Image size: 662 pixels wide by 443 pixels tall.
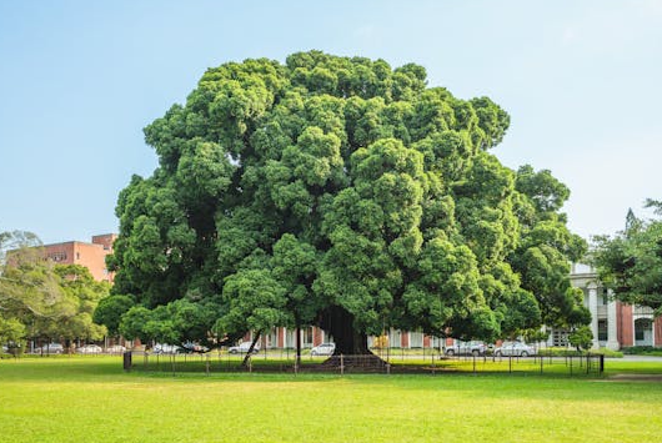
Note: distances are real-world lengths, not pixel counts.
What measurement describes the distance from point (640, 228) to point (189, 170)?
61.1 ft

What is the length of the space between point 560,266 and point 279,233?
42.6 feet

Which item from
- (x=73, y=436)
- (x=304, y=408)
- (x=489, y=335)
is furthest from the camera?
(x=489, y=335)

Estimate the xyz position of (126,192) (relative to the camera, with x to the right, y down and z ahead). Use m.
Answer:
(-10.62, -1.50, 38.18)

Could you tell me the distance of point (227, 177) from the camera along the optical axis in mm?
31752

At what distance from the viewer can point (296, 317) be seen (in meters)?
31.1

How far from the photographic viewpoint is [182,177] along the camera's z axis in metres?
31.7

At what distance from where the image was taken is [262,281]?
1137 inches

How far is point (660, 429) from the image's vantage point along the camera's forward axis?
13909mm

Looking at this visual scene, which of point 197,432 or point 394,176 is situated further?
point 394,176

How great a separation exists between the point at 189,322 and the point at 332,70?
14.7 meters

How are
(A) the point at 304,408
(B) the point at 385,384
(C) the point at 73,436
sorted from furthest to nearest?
(B) the point at 385,384, (A) the point at 304,408, (C) the point at 73,436

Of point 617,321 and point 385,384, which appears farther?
point 617,321

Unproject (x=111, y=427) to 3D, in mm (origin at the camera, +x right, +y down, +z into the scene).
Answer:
(-4377, 4115, 14711)

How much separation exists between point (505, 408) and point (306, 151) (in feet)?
52.1

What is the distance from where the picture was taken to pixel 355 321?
29.3 metres

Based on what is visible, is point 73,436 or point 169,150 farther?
point 169,150

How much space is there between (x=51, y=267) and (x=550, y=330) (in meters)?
45.7

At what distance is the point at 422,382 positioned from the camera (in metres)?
25.9

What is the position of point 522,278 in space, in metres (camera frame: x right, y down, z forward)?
(8.91, 2.67, 33.82)

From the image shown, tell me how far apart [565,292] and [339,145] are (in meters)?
12.4

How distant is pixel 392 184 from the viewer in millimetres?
28310

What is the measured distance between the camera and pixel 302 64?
37549mm
